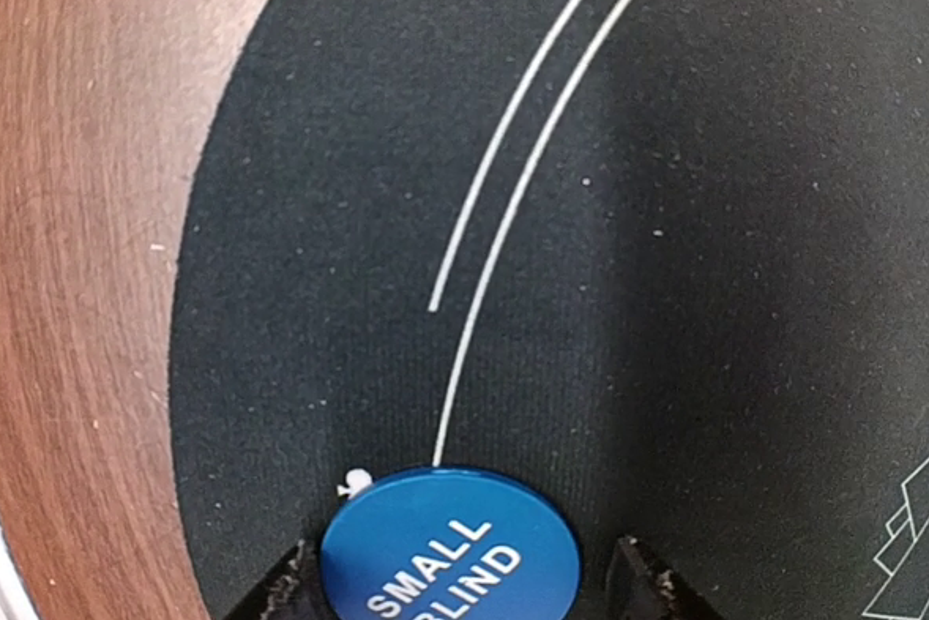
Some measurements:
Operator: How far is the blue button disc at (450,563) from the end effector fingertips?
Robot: 0.8 centimetres.
